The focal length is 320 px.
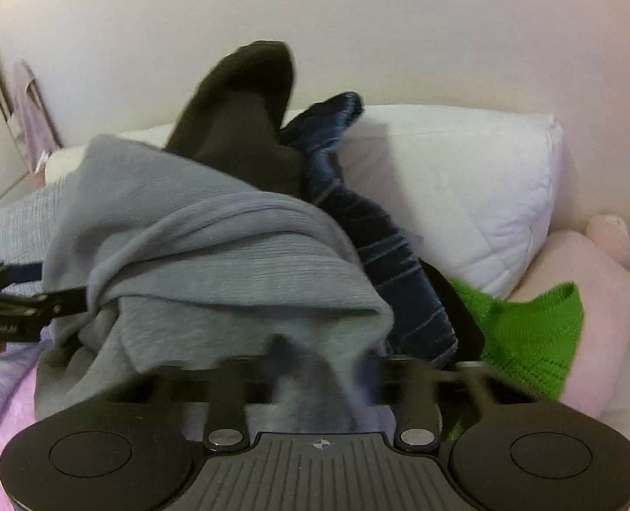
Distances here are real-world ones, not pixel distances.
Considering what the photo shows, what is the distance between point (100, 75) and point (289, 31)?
663 millimetres

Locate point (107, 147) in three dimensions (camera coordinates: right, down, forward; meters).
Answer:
(-0.143, -0.075, 0.185)

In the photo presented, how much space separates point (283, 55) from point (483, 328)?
331mm

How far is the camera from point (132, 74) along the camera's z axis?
633 millimetres

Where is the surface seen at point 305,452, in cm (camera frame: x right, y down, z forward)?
(-0.2, 3.6, 5.3)

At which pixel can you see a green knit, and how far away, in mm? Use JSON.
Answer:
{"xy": [527, 325], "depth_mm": 267}

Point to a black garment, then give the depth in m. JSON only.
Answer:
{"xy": [243, 116], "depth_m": 0.239}

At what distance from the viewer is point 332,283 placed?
0.486 ft

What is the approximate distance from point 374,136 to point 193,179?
24.4 centimetres

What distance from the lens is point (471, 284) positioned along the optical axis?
30.8 centimetres

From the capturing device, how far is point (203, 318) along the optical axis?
0.504 ft

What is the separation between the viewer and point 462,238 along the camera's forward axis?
305 millimetres

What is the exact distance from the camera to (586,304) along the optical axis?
283 millimetres

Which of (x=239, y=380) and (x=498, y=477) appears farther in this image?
(x=239, y=380)

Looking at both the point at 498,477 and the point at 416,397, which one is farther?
the point at 416,397

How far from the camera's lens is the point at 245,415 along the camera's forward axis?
0.212 feet

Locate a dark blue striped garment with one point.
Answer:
[382,242]

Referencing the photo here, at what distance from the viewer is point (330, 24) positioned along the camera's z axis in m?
0.392

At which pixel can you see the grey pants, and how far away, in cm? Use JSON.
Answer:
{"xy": [217, 242], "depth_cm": 16.0}

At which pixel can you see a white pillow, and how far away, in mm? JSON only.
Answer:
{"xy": [461, 181], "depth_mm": 301}

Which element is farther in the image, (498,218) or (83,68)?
(83,68)

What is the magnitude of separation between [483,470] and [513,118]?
388mm
